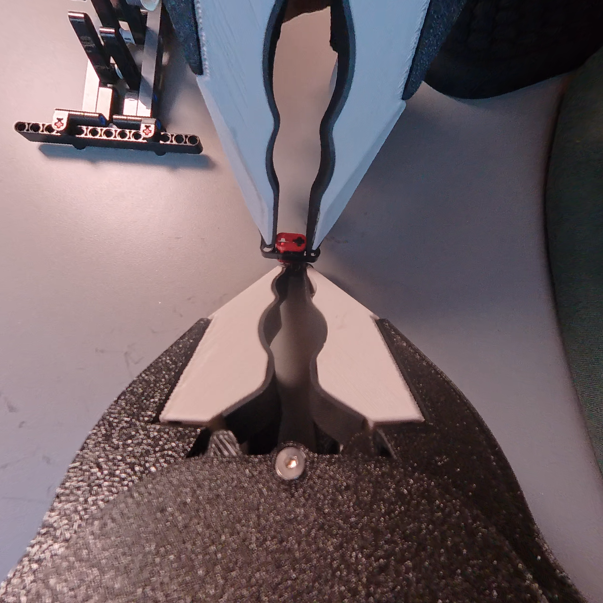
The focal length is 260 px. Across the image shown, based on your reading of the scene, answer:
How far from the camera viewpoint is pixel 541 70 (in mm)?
186

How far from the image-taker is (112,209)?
6.04 inches

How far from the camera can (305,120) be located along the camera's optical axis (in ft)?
0.576

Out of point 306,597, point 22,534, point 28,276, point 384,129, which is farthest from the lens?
point 28,276

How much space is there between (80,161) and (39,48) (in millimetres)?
94

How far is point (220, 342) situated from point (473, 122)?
0.744ft

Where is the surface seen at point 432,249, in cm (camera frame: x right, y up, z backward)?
(8.1, 3.2, -16.3)

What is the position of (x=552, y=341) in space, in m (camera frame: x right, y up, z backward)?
(0.147, -0.024, -0.156)

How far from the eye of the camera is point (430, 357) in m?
0.149

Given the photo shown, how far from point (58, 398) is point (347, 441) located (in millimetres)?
147

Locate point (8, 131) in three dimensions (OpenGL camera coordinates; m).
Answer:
(-0.180, 0.104, -0.158)

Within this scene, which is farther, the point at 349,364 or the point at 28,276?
the point at 28,276

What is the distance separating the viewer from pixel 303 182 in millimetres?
166

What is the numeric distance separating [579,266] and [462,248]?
5.9cm

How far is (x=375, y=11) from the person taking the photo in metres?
0.073

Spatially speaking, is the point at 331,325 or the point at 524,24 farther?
the point at 524,24

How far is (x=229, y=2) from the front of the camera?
7.0 centimetres

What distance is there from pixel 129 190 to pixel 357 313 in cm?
15.5

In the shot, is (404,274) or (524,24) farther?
(524,24)

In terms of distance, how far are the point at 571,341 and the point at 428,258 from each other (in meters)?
0.090

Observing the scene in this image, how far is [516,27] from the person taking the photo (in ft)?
0.585

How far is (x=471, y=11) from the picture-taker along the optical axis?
0.585 ft

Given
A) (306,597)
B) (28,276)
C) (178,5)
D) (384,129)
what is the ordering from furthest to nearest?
(28,276)
(384,129)
(178,5)
(306,597)
